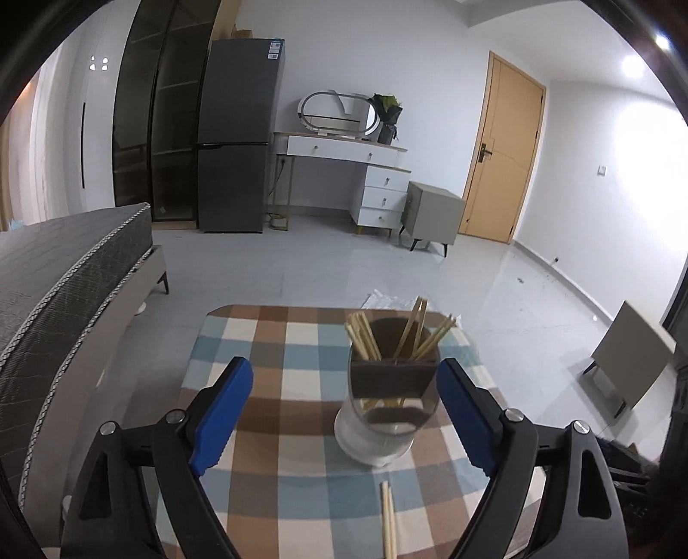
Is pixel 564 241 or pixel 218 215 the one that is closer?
pixel 218 215

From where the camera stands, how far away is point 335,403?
1.286 ft

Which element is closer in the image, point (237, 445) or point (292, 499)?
point (292, 499)

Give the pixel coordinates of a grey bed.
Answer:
(56,280)

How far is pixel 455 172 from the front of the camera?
224.1 centimetres

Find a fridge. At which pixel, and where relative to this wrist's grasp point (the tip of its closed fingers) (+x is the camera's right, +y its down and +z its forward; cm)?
(237, 151), offset (-67.9, -94.4, 129.3)

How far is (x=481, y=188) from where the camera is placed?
7.798 feet

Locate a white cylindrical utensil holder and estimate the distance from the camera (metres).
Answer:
[379,434], 0.254 metres

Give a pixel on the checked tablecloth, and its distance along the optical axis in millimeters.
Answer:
(284,379), 419 millimeters

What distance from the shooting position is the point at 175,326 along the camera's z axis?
0.92 metres

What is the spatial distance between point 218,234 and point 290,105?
1191mm

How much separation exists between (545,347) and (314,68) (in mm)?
2546

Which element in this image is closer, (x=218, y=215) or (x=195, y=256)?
(x=195, y=256)

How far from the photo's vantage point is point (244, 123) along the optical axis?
1.33 m

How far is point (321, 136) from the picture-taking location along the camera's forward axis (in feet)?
5.12

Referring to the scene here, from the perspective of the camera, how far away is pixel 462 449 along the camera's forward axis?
335mm

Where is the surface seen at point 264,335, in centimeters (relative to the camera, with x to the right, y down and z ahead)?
(-15.3, 8.2, 49.7)

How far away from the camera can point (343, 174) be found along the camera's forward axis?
216.7 centimetres

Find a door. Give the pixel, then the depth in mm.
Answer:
(503,155), 2180 mm

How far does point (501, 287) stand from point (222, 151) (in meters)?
2.13

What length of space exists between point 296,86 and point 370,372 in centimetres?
223.9

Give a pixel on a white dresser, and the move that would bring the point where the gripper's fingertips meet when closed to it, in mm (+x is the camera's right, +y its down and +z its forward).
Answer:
(366, 181), offset (162, -833, 1638)

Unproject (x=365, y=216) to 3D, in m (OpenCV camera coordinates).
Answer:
(0.167, -0.575, 1.927)
